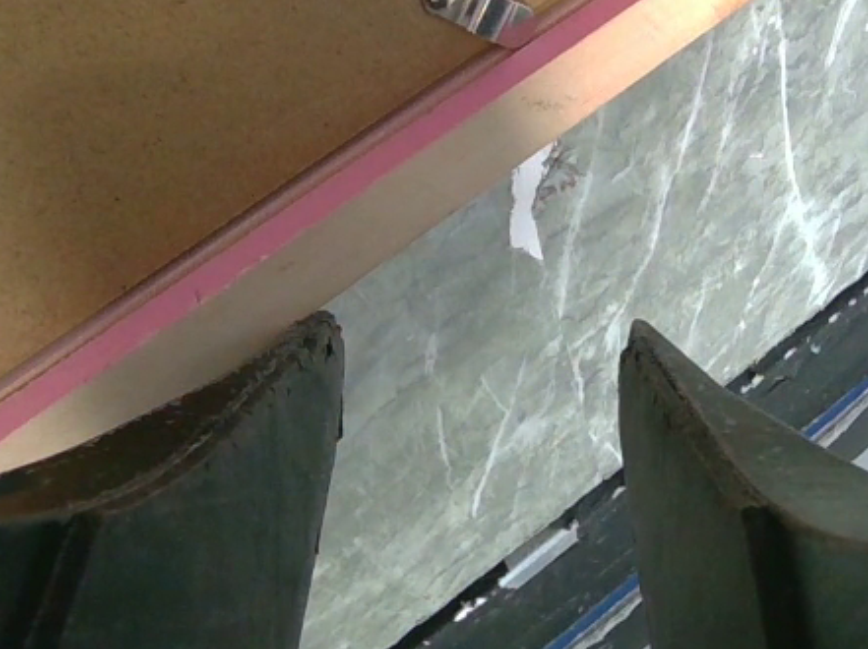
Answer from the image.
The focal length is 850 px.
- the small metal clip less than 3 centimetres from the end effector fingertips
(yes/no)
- no
